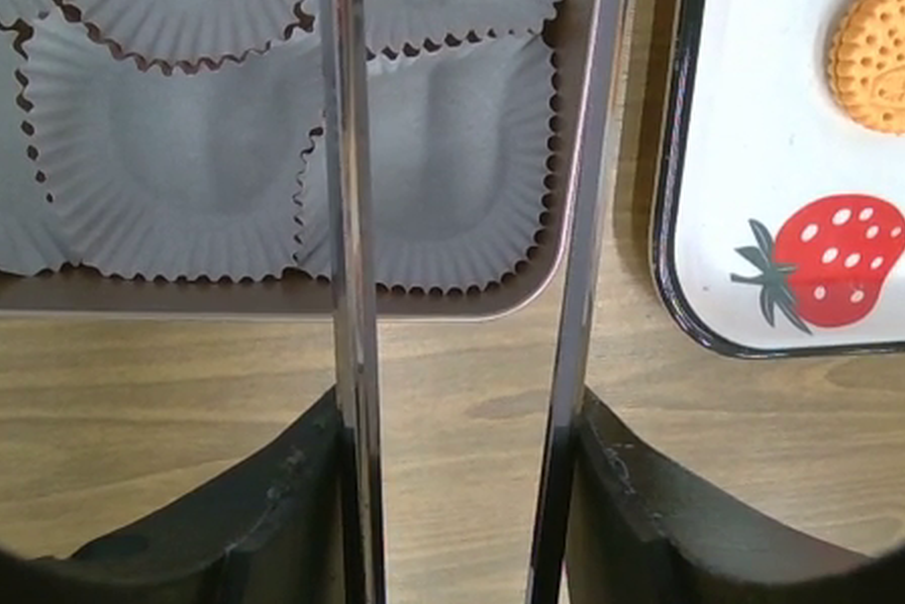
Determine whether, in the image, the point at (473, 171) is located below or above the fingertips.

Above.

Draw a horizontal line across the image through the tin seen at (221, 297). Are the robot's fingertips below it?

Yes.

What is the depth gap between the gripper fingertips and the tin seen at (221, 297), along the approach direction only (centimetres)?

4.7 cm.

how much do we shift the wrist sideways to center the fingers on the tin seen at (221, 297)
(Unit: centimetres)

6.0 cm to the left.

